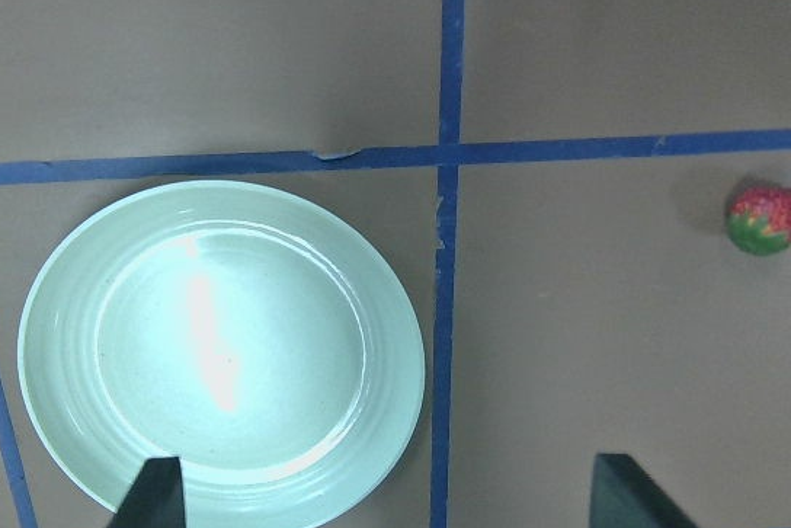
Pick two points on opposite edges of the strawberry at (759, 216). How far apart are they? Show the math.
True span ≈ 3.1 cm
Edge pixels: (759, 188), (759, 255)
Span in pixels = 255 - 188 = 67 px
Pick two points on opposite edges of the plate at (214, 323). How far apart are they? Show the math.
True span ≈ 19.5 cm
Edge pixels: (32, 287), (411, 432)
Span in pixels = sqrt((411 - 32)^2 + (432 - 287)^2) = 406 px
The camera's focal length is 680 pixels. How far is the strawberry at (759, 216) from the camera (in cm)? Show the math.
Distance = focal length * true span / span in pixels = 680 * 3.1 / 67 = 31.5 cm
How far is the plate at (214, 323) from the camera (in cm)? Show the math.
Distance = focal length * true span / span in pixels = 680 * 19.5 / 406 = 32.7 cm
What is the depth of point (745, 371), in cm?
36.5
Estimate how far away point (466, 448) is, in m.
0.379
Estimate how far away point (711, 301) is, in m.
0.349
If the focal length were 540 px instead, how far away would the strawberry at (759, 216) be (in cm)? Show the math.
Distance = focal length * true span / span in pixels = 540 * 3.1 / 67 = 25.0 cm
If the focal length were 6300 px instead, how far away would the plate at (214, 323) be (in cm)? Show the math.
Distance = focal length * true span / span in pixels = 6300 * 19.5 / 406 = 302.6 cm
